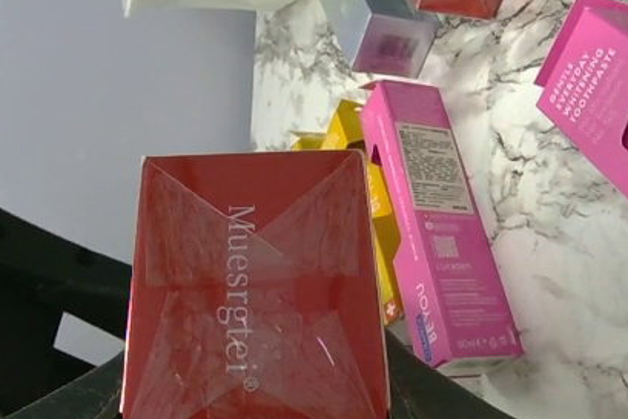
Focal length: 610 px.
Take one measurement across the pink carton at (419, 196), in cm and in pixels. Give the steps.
Physical size ≈ 16.0 cm
Endpoints: (383, 82), (476, 373)
Apparent size = √((476 - 383)² + (373 - 82)²) = 305 px
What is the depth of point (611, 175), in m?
0.182
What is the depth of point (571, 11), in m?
0.208
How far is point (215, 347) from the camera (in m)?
0.095
